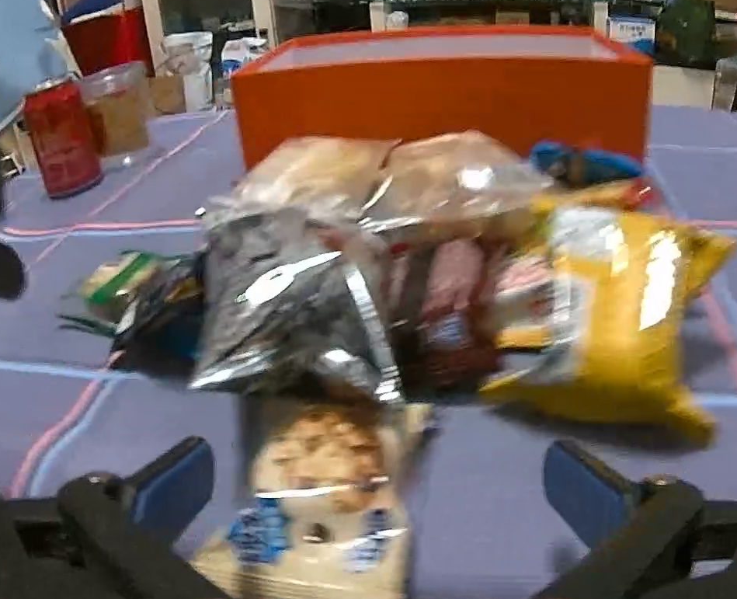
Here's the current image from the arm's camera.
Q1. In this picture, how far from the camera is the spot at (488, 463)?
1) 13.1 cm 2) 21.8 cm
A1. 2

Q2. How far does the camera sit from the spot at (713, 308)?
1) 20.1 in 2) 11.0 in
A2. 2

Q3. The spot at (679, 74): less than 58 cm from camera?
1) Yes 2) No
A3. 2

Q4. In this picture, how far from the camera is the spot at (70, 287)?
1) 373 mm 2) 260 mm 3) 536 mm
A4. 1

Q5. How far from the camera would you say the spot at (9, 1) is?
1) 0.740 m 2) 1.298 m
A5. 2

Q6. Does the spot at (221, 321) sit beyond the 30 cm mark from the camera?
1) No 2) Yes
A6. 1

